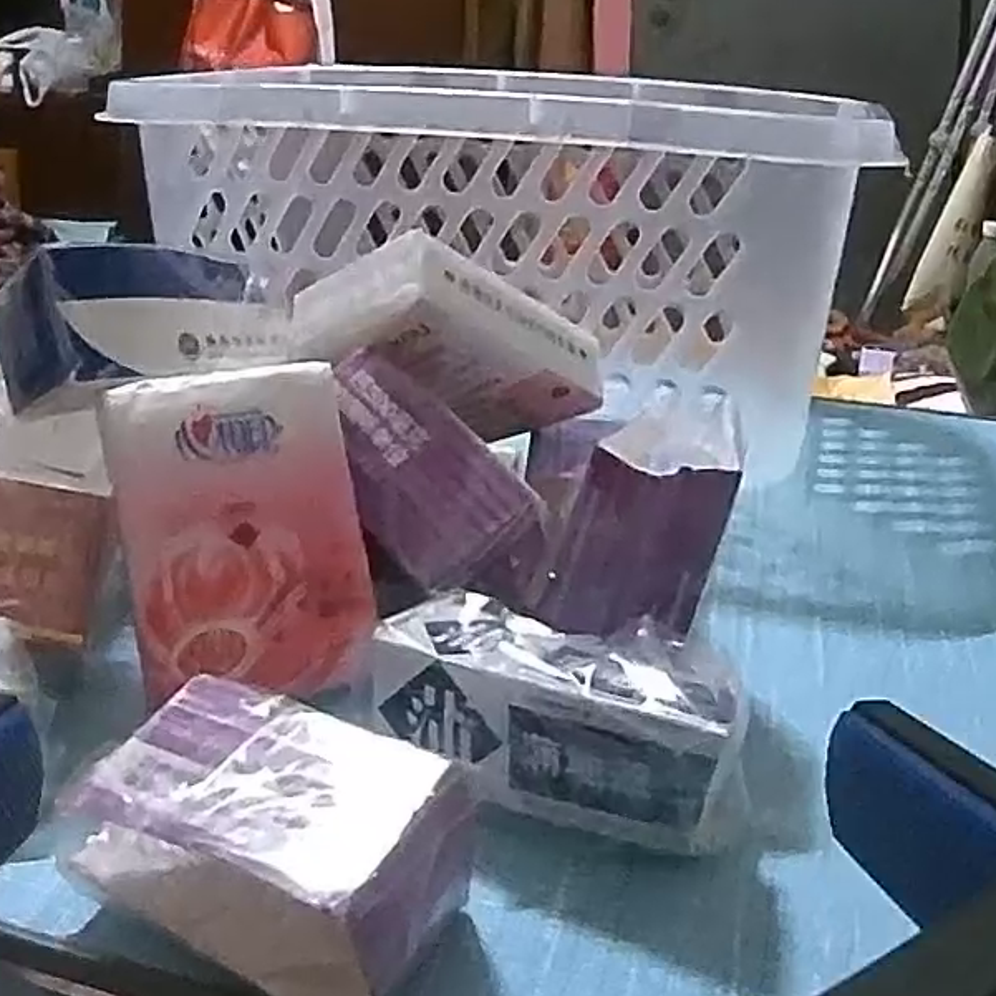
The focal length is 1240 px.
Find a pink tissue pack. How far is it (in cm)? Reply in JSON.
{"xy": [226, 471], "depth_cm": 26.8}
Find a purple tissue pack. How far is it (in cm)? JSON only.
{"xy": [300, 846], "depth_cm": 18.5}
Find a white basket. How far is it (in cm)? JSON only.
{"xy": [678, 217], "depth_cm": 38.3}
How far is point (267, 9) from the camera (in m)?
2.471
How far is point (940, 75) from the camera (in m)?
2.601
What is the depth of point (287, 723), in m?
0.210
